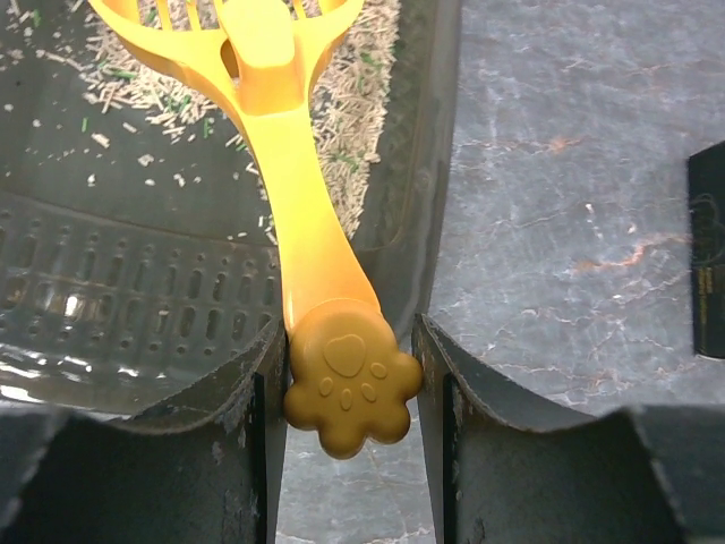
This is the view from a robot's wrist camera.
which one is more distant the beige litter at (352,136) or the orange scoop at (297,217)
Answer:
I think the beige litter.
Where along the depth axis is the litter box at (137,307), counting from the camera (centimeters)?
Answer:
I'd say 17.0 centimeters.
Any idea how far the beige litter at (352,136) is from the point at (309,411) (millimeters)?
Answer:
About 211 millimeters apart.
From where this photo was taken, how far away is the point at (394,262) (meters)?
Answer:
Roughly 0.196 meters.
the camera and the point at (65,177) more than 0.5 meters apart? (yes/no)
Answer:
no
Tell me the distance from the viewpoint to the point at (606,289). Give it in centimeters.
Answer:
Around 34.7 centimeters.
